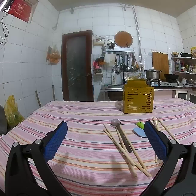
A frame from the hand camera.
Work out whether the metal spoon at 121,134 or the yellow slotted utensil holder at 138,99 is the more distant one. the yellow slotted utensil holder
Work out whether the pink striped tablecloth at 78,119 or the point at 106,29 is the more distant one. the point at 106,29
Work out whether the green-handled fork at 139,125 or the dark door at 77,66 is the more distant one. the dark door
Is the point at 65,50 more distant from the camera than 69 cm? yes
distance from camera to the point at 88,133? 292 mm
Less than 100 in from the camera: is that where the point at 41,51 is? yes
